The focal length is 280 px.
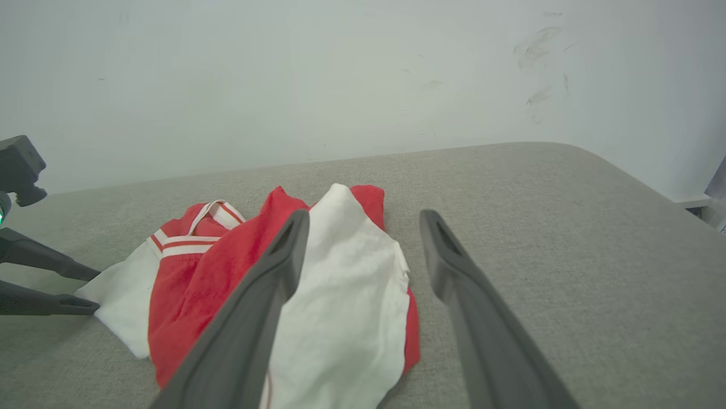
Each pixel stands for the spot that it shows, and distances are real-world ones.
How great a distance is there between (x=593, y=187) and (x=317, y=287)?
334 mm

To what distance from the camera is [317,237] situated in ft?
0.557

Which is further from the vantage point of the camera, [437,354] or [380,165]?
[380,165]

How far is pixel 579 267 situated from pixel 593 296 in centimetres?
2.8

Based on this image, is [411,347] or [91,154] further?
[91,154]

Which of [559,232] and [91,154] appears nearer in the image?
[559,232]

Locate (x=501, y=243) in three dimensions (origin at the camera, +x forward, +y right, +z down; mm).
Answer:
(245, 125, 37)

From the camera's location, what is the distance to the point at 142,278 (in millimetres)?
242

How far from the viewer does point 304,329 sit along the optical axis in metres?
0.141

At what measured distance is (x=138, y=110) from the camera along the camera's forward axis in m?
0.568

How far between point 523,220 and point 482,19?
40.3 cm

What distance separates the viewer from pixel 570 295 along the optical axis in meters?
0.197

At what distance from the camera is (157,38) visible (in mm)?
497

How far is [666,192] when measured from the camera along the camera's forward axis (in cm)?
65.9

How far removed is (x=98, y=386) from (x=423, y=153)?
42.9 centimetres

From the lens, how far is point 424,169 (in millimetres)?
378

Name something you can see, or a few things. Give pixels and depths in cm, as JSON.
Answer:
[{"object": "white wall", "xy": [283, 86], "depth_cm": 54.3}, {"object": "garment", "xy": [209, 273], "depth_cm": 17.6}]

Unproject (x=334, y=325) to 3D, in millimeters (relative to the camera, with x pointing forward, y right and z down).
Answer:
(145, -14, 65)
